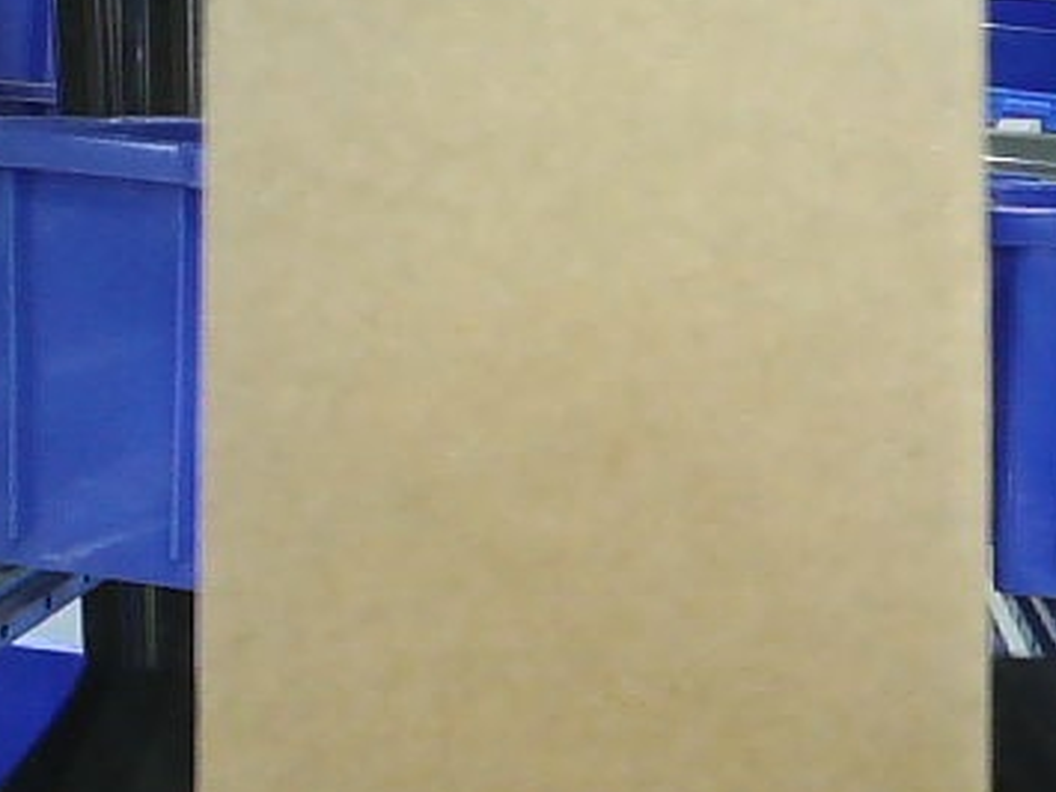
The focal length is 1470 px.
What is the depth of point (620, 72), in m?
0.085
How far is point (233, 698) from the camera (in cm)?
8.7
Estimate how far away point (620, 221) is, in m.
0.085
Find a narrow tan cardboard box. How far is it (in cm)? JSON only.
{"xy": [593, 406], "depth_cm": 8.5}
